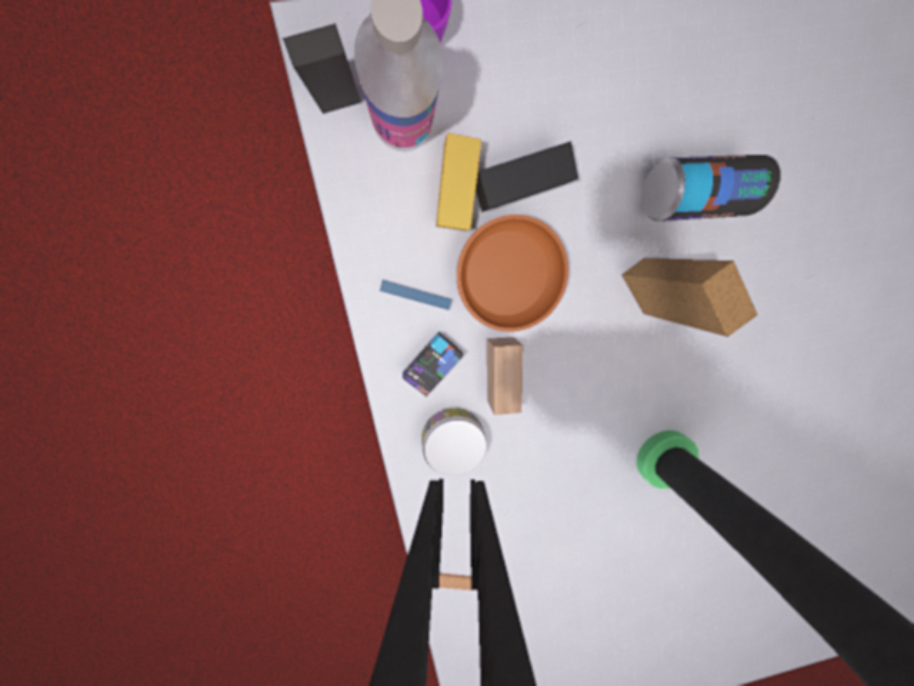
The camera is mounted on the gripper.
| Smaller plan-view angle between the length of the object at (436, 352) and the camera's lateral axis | 48 degrees |
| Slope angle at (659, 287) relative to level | 90 degrees |
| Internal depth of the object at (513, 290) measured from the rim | 2.4 cm |
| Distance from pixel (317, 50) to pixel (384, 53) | 7.9 cm |
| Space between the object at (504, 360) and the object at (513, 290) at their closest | 1.4 cm |
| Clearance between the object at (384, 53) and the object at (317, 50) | 1.1 cm |
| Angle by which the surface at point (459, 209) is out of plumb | 90 degrees |
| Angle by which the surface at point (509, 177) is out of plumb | 90 degrees |
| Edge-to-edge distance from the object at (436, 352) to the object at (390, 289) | 2.9 cm |
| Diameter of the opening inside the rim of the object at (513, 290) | 12.3 cm |
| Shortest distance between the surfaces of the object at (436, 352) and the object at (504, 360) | 3.3 cm |
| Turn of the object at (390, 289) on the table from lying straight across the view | 17 degrees |
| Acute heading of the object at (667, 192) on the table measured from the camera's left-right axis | 4 degrees |
